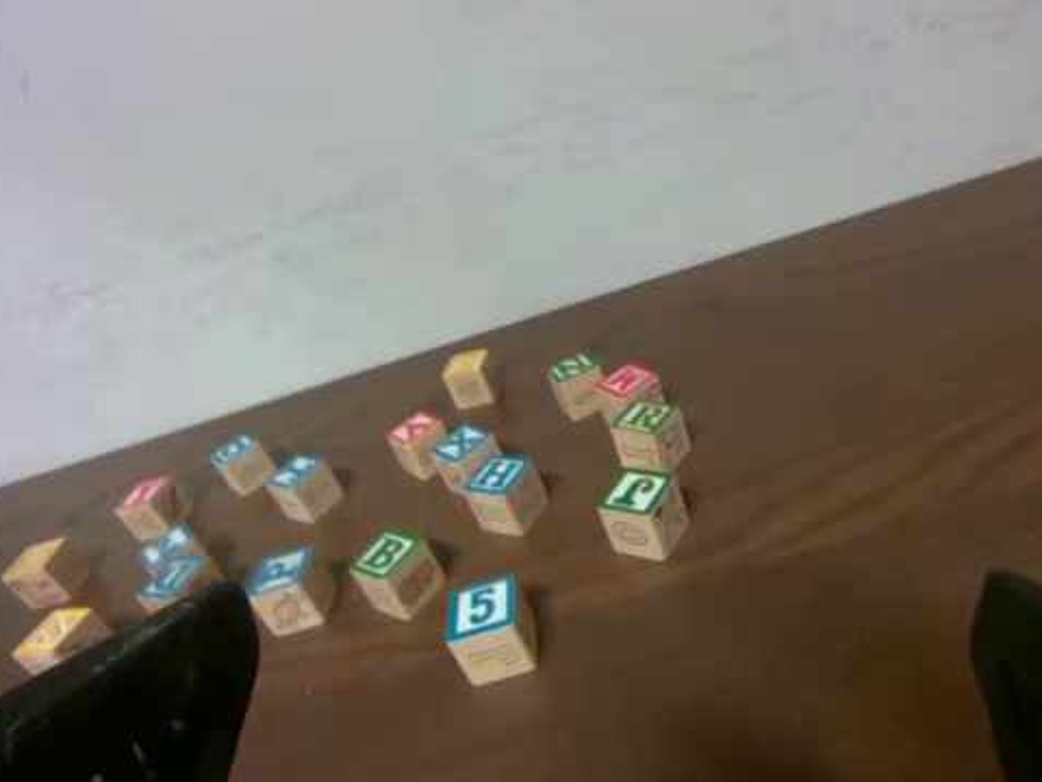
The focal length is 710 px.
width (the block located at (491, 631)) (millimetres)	37
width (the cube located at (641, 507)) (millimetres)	41
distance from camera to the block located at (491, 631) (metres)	0.29
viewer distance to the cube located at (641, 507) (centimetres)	32
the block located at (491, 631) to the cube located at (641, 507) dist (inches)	3
